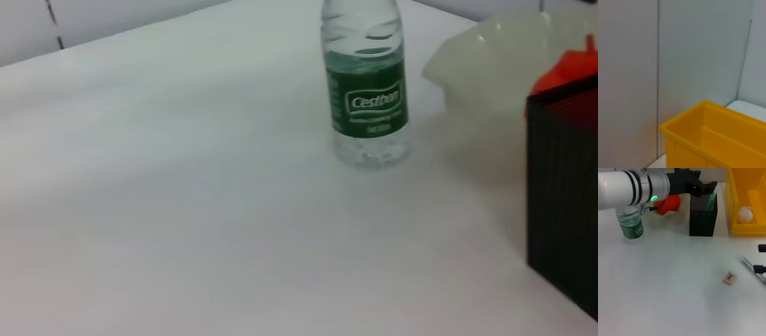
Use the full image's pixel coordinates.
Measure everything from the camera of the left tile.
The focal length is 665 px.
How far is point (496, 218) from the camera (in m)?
0.439
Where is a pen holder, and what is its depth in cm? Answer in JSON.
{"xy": [568, 184], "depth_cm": 34.0}
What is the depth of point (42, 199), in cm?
54.6
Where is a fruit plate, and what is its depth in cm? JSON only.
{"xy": [480, 69], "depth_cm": 56.5}
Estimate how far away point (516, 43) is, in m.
0.578
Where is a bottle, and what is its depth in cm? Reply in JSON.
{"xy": [366, 75], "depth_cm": 47.4}
